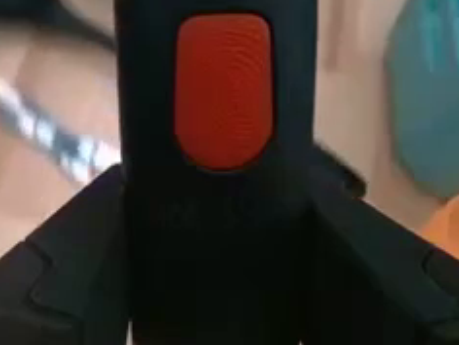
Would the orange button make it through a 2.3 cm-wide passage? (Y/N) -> Y
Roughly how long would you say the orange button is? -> 2.1 cm
